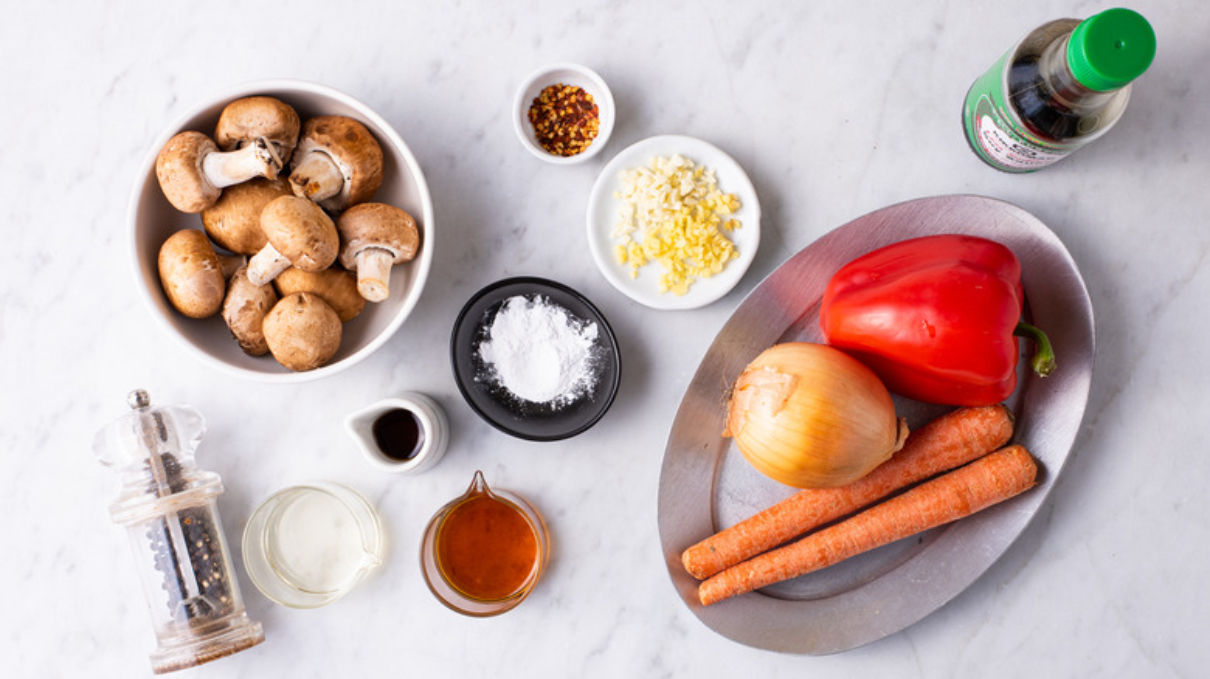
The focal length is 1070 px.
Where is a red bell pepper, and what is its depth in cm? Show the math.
Position in the image: (934, 318)
Opposite edges: (826, 293), (1049, 346)
Span in pixels = √((1049 - 826)² + (346 - 293)²) = 229 px
True span ≈ 11.9 cm
Distance = focal length · true span / span in pixels = 1070 · 11.9 / 229 = 55.6 cm
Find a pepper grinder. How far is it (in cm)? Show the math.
Position in the image: (174, 535)
Opposite edges: (137, 389), (211, 659)
Span in pixels = √((211 - 137)² + (659 - 389)²) = 280 px
True span ≈ 16.1 cm
Distance = focal length · true span / span in pixels = 1070 · 16.1 / 280 = 61.5 cm
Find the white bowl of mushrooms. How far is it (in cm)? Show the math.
Position in the image: (281, 230)
Opposite edges: (132, 196), (430, 264)
Span in pixels = √((430 - 132)² + (264 - 196)²) = 306 px
True span ≈ 16.5 cm
Distance = focal length · true span / span in pixels = 1070 · 16.5 / 306 = 57.7 cm
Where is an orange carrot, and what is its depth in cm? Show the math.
Position in the image: (885, 523)
Opposite edges: (698, 597), (1033, 464)
Span in pixels = √((1033 - 698)² + (597 - 464)²) = 360 px
True span ≈ 20.0 cm
Distance = focal length · true span / span in pixels = 1070 · 20.0 / 360 = 59.4 cm
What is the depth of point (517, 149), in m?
0.635
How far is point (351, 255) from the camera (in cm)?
58.5
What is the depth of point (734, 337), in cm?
60.7
